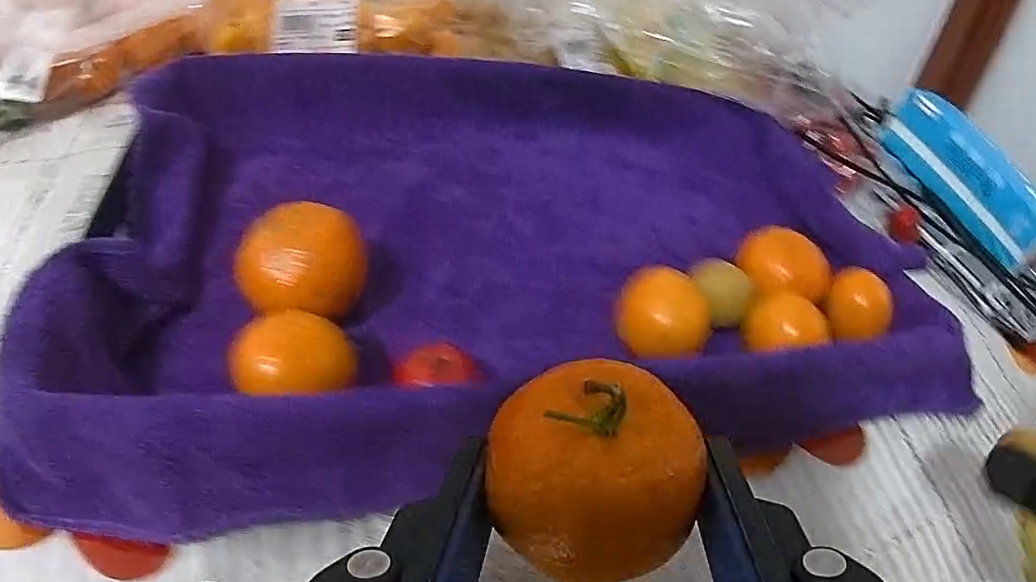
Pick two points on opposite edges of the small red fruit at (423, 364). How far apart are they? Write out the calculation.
True span ≈ 2.2 cm
Endpoints: (395, 367), (472, 361)
Span in the image = √((472 - 395)² + (367 - 361)²) = 77 px
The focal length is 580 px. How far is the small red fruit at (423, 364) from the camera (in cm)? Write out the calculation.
Distance from the camera = focal length · true span / span in the image = 580 · 2.2 / 77 = 16.6 cm
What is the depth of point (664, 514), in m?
0.095
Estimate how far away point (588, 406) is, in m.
0.102
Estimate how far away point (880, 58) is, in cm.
57.3
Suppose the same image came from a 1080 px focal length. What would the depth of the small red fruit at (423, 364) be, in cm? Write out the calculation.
Distance from the camera = focal length · true span / span in the image = 1080 · 2.2 / 77 = 30.9 cm
